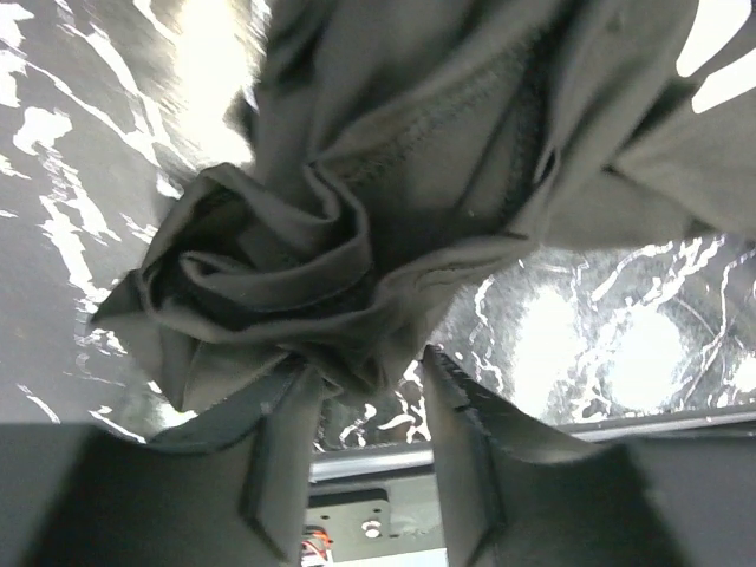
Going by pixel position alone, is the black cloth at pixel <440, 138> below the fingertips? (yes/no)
No.

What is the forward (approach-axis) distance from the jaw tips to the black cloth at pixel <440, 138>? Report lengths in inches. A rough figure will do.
3 in forward.

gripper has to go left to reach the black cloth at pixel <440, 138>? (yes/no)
no

